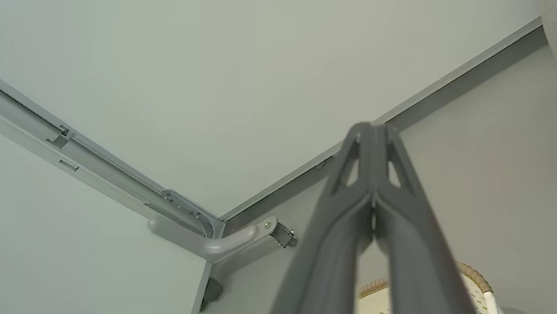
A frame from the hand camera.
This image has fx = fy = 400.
Relative to the camera, the point at (106,203) is deeper than the point at (429,8) by 242 millimetres.
From the point at (106,203) to the point at (97,243) it is 86 millimetres.
The camera sees the point at (105,226) at a depth of 889 millimetres.
The point at (298,90) and the point at (429,8) sit about 310 millimetres from each other.
Relative to the camera, the point at (298,90) sits at a depth of 828 millimetres.
